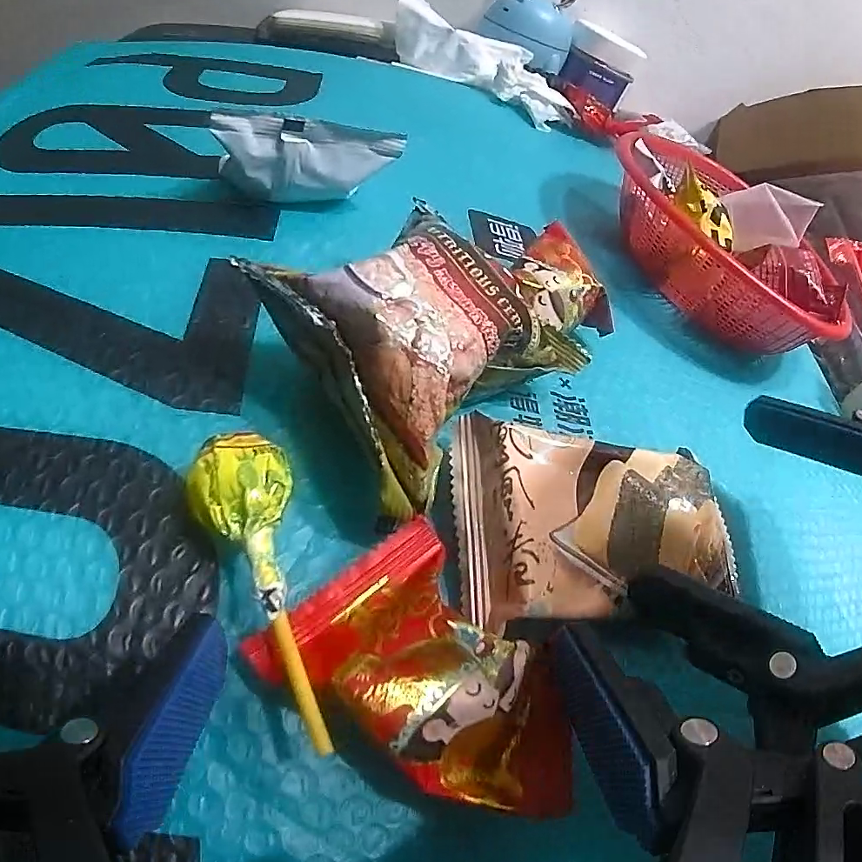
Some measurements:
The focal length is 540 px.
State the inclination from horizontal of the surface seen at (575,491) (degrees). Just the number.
4
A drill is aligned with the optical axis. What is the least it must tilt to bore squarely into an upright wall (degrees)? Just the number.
51
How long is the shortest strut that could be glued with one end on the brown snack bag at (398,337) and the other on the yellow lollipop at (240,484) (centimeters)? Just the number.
1.5
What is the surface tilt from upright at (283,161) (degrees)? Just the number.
5
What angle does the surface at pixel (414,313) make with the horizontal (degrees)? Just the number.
20
